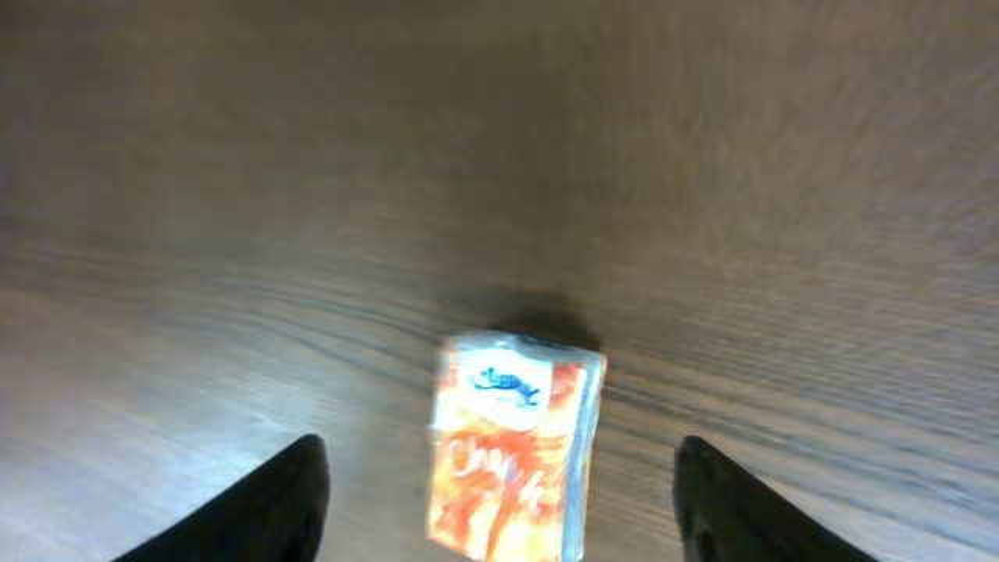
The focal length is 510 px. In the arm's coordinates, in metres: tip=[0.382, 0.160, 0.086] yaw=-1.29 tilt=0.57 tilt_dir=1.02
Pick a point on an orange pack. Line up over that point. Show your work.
Orange pack: at (519, 383)
Going straight down, the gripper lands at: (582, 387)
Offset right in the picture ~ -0.021 m
Offset up in the picture ~ 0.000 m
Picture right, in the arm's axes = (cos(yaw), sin(yaw)) = (cos(-1.29), sin(-1.29)) = (0.277, -0.961)
Picture up, in the arm's axes = (-sin(yaw), cos(yaw)) = (0.961, 0.277)
Move = offset right * picture right + offset up * picture up = -0.021 * (0.277, -0.961) + 0.000 * (0.961, 0.277) = (-0.006, 0.020) m
Target = tip + move = (0.382, 0.160) + (-0.006, 0.020) = (0.376, 0.180) m
Distance to move = sqrt((-0.006)**2 + 0.020**2) = 0.021 m
Already lined up (within 0.02 m)? 0.021 >= 0.02, so no
